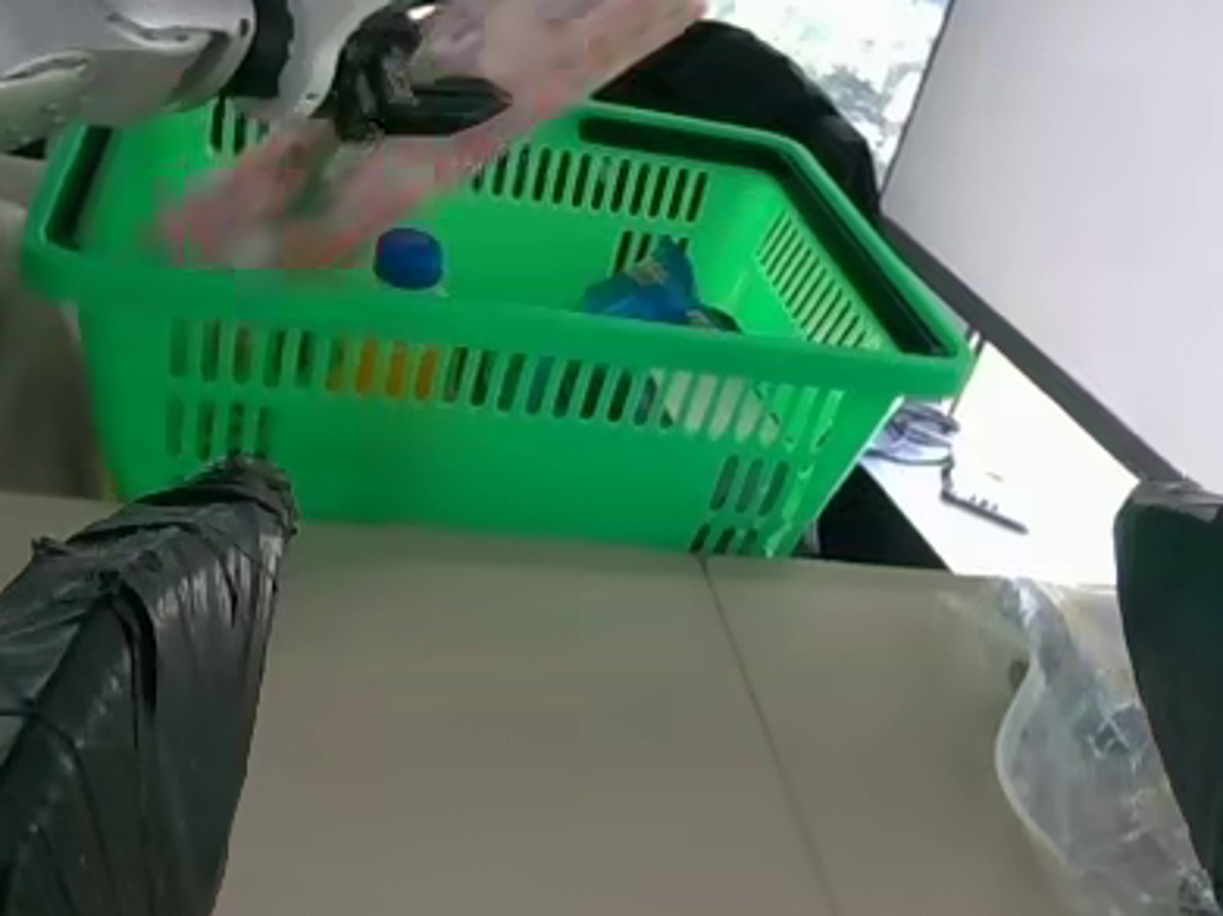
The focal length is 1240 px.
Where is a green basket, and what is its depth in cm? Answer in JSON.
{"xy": [523, 401], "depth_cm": 53.4}
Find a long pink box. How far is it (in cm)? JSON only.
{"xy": [523, 14], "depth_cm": 50.1}
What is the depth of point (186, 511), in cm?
8.8
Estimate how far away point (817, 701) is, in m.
0.522
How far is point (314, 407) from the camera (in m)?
0.524
